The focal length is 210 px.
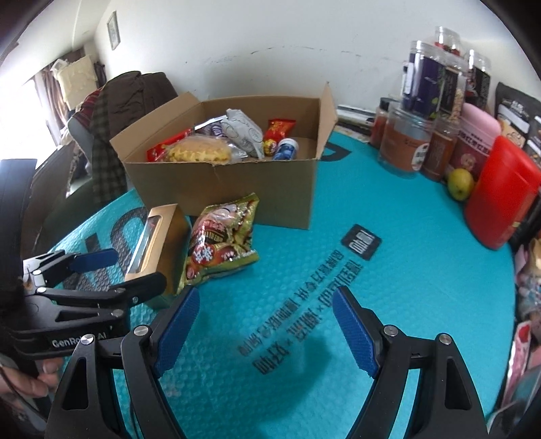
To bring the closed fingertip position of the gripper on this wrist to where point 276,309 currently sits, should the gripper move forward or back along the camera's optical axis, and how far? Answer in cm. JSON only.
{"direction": "forward", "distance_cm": 4.2}

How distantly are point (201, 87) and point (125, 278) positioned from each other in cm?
91.5

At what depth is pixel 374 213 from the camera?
0.23 meters

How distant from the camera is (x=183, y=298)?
0.10 meters

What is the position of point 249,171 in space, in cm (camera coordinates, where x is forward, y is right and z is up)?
(17.5, -1.6, 5.1)

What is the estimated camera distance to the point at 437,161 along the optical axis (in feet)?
0.83

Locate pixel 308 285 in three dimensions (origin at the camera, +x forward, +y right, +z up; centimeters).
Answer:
(18.4, 3.7, -5.0)

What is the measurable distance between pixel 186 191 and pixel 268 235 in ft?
0.34

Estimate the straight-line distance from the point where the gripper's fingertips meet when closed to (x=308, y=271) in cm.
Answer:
7.4

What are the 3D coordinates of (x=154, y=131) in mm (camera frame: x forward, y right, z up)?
(252, -167, 147)

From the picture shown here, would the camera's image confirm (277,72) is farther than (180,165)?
Yes

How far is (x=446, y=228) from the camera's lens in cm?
20.9

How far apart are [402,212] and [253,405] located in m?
0.27

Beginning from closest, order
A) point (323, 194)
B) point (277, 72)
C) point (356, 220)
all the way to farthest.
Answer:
point (356, 220), point (323, 194), point (277, 72)

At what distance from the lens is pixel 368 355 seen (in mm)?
67

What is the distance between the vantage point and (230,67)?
0.58m

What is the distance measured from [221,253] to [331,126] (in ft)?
0.44

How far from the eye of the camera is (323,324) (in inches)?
6.23

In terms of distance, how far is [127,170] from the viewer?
0.21 metres

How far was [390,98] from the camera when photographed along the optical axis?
1.029ft

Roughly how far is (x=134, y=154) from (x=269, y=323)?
0.26 metres

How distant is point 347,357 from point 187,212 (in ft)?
0.77

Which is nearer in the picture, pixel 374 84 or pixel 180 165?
pixel 180 165

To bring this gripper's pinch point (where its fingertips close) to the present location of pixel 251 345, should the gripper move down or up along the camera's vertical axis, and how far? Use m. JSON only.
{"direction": "down", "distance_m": 0.057}

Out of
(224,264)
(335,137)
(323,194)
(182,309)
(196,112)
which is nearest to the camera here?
(182,309)

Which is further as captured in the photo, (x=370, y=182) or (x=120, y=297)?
(x=370, y=182)

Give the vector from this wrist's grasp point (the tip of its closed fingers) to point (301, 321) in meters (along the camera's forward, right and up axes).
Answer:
(0.033, 0.028, -0.040)
